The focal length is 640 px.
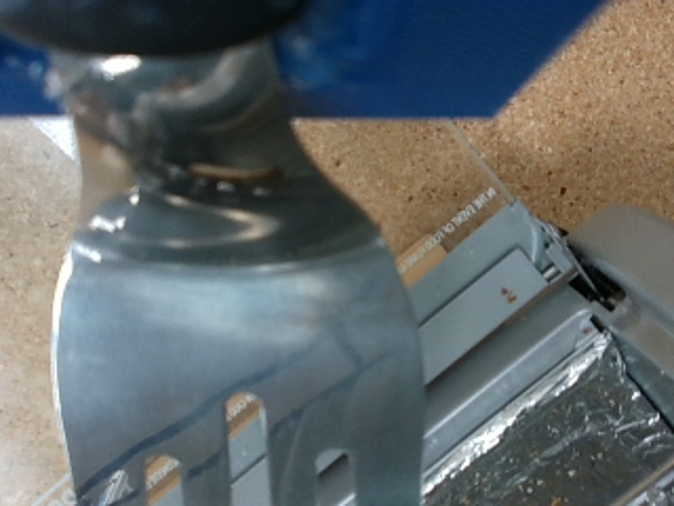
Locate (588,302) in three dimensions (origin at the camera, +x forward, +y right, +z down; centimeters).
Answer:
(15.8, 5.9, 1.3)

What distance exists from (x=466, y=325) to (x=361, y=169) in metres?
0.077

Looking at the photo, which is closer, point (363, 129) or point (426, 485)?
point (426, 485)

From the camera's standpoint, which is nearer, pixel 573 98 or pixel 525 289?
pixel 525 289

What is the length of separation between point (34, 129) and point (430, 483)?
160 millimetres

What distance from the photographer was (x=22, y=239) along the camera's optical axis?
216 mm

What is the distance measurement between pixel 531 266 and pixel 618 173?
0.096 m

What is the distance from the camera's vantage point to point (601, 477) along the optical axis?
0.193 metres

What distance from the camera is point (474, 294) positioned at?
16.6cm

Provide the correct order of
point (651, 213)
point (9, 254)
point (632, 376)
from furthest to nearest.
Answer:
point (9, 254) > point (632, 376) > point (651, 213)

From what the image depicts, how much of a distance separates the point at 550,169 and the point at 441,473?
0.403 ft

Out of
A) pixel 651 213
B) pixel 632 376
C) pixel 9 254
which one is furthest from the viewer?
pixel 9 254

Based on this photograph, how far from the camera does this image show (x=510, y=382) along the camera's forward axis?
161 mm

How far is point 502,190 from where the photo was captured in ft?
0.537

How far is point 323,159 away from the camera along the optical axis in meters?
0.220

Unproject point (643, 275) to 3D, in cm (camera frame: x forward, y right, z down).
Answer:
(14.3, 6.5, 0.5)

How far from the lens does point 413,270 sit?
0.558ft

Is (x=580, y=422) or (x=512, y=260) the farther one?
(x=580, y=422)

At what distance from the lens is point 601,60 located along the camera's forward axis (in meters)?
0.224

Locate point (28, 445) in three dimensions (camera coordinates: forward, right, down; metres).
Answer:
(0.242, -0.119, 0.073)

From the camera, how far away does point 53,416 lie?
0.239m

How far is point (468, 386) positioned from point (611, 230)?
0.052 m
